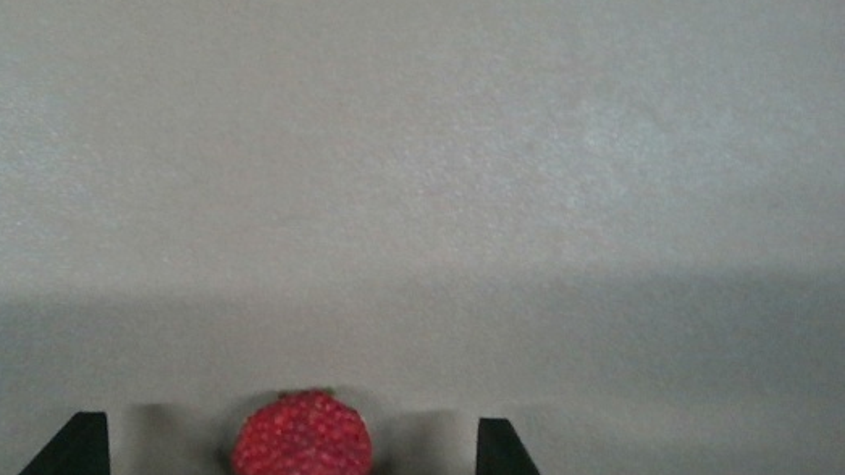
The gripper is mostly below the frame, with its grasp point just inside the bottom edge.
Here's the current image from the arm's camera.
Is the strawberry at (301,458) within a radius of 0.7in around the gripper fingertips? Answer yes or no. No.
